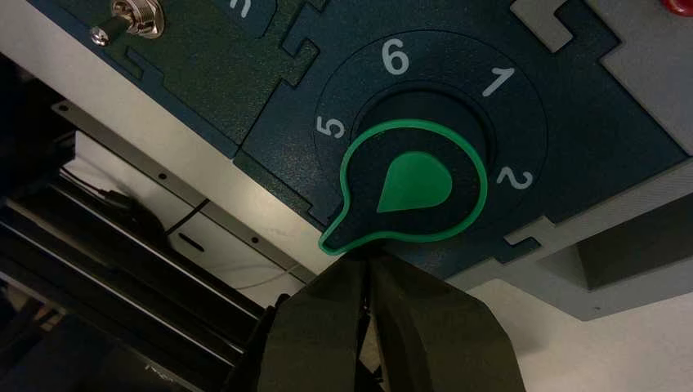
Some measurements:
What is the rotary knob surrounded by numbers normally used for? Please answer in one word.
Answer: Selecting
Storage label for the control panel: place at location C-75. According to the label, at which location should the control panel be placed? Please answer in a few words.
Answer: C-75
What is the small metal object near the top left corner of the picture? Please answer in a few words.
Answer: A toggle switch
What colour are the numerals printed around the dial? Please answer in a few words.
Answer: White
Report the depth value at point (368, 202).
Answer: 11 cm.
Please compute the straight-line distance between the green teardrop knob near (413, 184) and point (478, 211).
Answer: 2 cm.
Is the green teardrop knob near (413, 184) less than 4 cm out from the lens?
Answer: No.
Checking: how far is point (400, 273) from my camera right now?
Answer: 10 cm.
